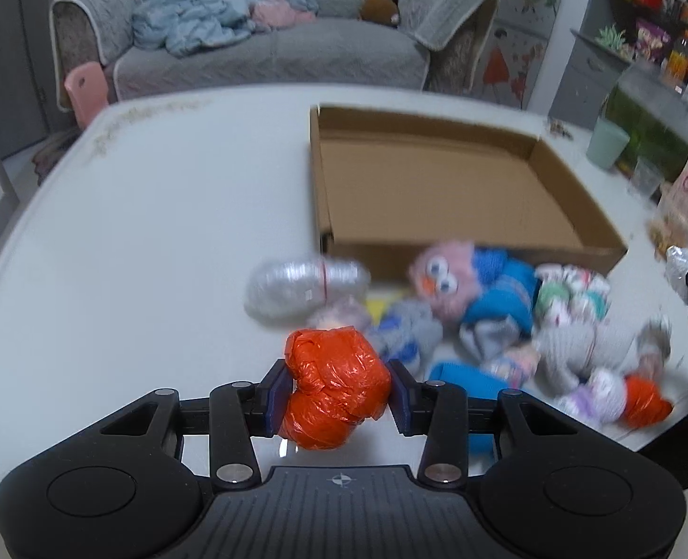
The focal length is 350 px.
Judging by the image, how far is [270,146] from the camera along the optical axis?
40.5 centimetres

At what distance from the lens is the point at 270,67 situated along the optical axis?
101.7 centimetres

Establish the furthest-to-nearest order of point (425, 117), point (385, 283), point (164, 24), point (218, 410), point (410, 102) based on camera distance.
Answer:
point (164, 24) → point (410, 102) → point (425, 117) → point (385, 283) → point (218, 410)

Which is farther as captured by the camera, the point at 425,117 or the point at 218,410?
the point at 425,117

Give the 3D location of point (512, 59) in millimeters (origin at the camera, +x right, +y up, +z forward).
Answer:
(796, 1046, 1295)

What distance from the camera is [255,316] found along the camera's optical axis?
0.840 ft

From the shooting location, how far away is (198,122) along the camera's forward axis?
17.18 inches

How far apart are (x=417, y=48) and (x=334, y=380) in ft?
4.377

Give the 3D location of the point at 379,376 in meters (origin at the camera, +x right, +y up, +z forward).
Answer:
(0.014, -0.039, 0.136)

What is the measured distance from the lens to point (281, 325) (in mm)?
255

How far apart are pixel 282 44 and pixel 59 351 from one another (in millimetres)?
1179

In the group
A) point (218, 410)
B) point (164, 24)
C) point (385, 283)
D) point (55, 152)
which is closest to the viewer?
point (218, 410)

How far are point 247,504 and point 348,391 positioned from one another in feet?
0.278

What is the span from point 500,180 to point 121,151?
502 mm

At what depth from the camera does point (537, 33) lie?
1178mm

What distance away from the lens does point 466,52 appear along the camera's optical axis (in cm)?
110.3

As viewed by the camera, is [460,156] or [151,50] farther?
[151,50]

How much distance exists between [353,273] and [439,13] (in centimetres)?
120.7

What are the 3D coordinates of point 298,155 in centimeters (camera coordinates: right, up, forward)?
(-5.4, 14.6, 39.7)

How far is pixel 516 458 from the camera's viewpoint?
6.0 cm

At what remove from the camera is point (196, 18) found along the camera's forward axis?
91.1 centimetres

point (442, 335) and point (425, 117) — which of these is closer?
point (442, 335)

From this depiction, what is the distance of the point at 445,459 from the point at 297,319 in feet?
0.659
